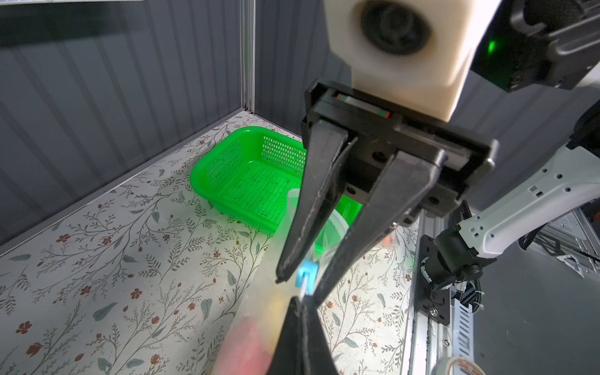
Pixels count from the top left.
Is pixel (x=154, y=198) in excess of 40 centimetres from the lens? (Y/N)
Y.
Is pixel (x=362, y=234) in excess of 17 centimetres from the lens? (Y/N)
N.
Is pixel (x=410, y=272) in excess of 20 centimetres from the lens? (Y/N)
Y.
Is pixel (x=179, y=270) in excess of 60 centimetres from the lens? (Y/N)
N.
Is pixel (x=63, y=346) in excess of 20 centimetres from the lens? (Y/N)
Y.
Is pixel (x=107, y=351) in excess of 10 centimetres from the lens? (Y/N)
Y.
